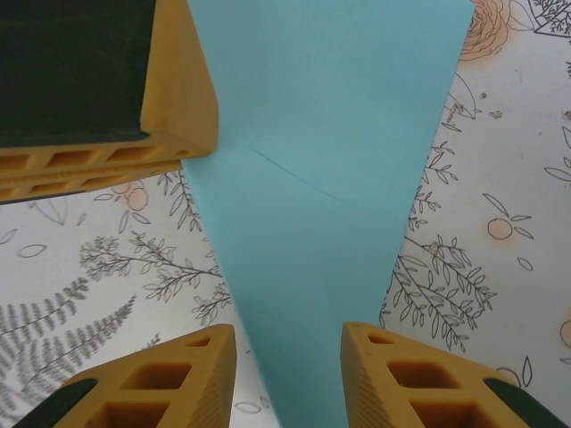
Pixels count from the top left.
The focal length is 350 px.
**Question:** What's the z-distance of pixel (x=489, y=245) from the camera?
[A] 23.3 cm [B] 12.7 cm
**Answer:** B

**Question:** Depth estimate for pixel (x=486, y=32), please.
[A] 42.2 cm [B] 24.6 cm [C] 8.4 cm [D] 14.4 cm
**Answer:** D

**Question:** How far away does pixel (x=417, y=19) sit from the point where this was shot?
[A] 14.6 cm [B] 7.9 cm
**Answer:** A

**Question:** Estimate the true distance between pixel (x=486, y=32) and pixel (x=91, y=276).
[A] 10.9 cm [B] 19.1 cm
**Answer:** B

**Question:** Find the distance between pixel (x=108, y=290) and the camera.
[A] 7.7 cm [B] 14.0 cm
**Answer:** B

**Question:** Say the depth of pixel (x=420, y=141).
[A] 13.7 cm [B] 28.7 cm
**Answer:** A

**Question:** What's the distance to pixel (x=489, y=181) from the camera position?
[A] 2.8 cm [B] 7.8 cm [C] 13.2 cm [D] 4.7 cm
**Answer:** C

